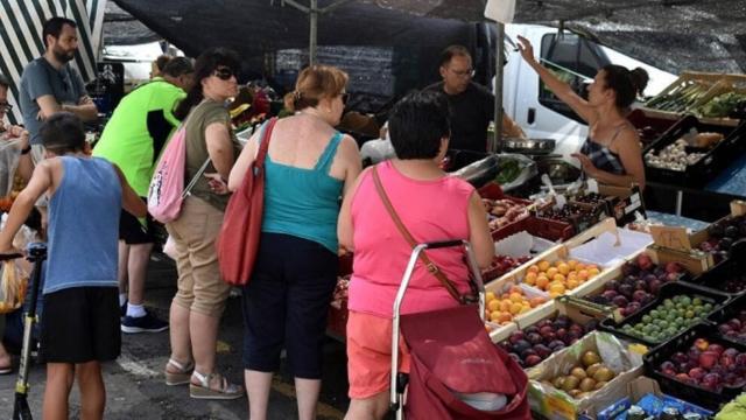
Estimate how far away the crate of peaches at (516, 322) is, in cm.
468.8
